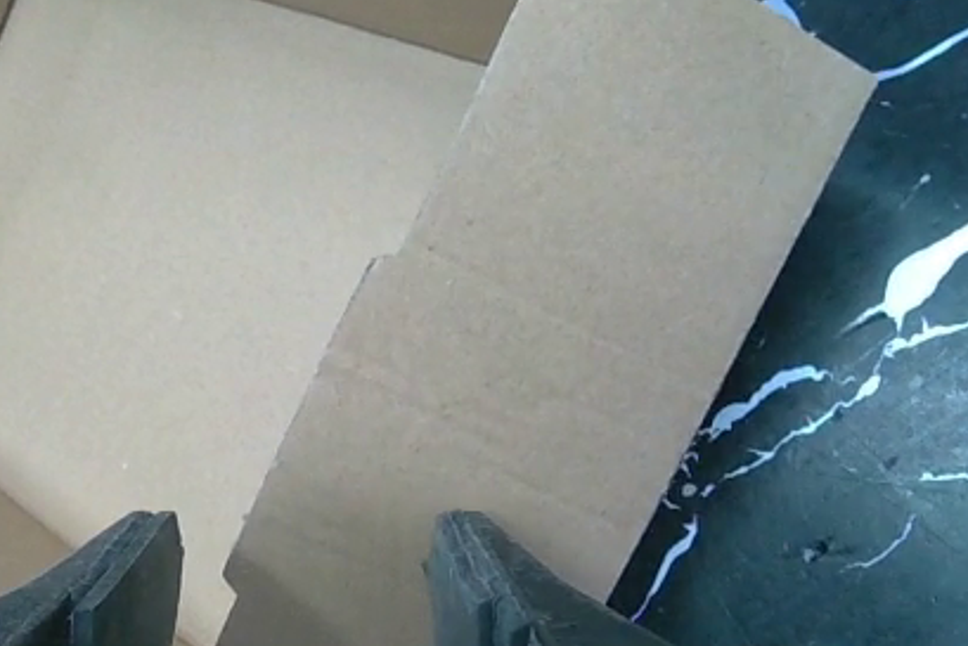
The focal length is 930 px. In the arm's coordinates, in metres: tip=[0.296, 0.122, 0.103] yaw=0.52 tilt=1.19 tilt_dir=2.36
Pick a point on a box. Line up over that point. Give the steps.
Box: at (124, 102)
Going straight down, the gripper lands at: (299, 529)
Offset right in the picture ≈ -0.131 m
Offset up in the picture ≈ 0.163 m
Picture right, in the arm's axes = (cos(yaw), sin(yaw)) = (cos(0.52), sin(0.52)) = (0.868, 0.497)
Picture up, in the arm's axes = (-sin(yaw), cos(yaw)) = (-0.497, 0.868)
Move = offset right × picture right + offset up × picture up = -0.131 × (0.868, 0.497) + 0.163 × (-0.497, 0.868) = (-0.195, 0.076) m
Target = tip + move = (0.296, 0.122) + (-0.195, 0.076) = (0.101, 0.198) m
Distance to move = √((-0.195)² + 0.076²) = 0.209 m
Already lined up (within 0.02 m)? 0.209 ≥ 0.02, so no
